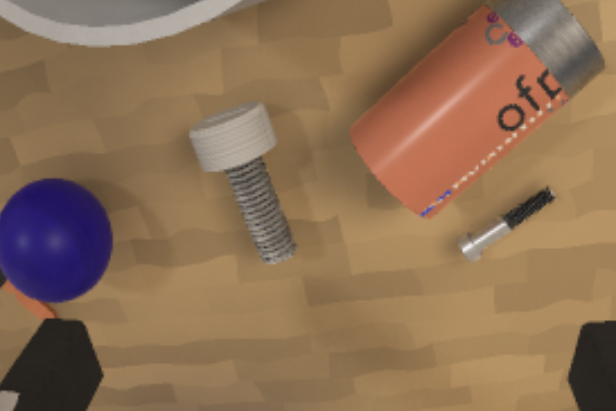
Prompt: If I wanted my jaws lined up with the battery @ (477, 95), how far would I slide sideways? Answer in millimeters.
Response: right by 33 mm

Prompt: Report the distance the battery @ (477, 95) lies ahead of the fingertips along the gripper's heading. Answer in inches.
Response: 1.6 in

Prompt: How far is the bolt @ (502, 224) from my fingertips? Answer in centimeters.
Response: 8.1 cm

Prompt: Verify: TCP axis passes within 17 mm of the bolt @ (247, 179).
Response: no

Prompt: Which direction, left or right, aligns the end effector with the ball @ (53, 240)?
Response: left

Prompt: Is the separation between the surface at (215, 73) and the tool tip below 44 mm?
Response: no

